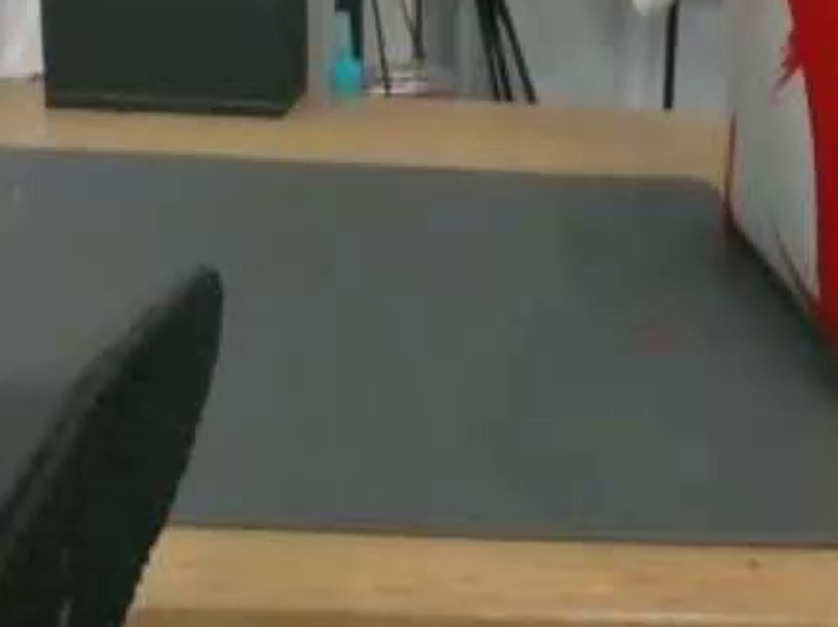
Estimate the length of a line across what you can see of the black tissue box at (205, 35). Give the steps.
Actual size: about 21.7 cm
Edges: (42, 28), (307, 40)
Apparent size = sqrt((307 - 42)^2 + (40 - 28)^2) = 265 px
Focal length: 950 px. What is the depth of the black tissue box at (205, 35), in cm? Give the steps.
Depth = focal length * actual size / apparent size = 950 * 21.7 / 265 = 77.8 cm
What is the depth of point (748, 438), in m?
0.358
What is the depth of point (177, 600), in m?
0.265
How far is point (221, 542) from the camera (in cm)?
28.9
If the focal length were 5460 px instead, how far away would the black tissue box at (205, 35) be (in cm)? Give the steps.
Depth = focal length * actual size / apparent size = 5460 * 21.7 / 265 = 447.1 cm
